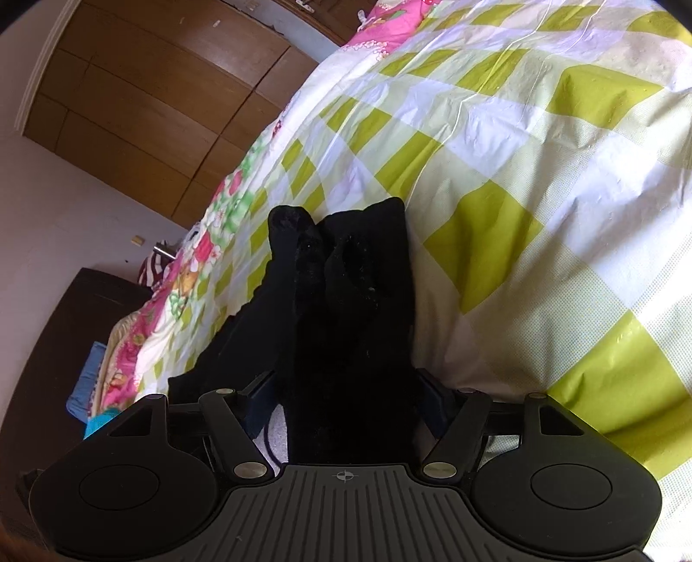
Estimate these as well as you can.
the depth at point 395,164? 242 millimeters
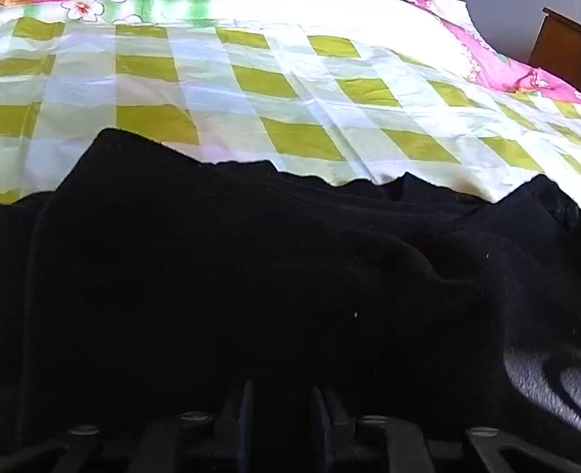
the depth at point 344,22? 629 millimeters
